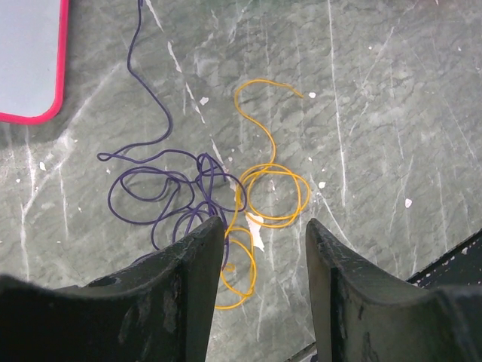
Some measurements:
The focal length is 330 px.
### how far forward must the claw go to be level with the whiteboard at pixel x=13, y=32
Measure in m.
Approx. 0.148 metres

### I need to line up with the whiteboard at pixel x=13, y=32. How far sideways? Measure in m.
0.185 metres left

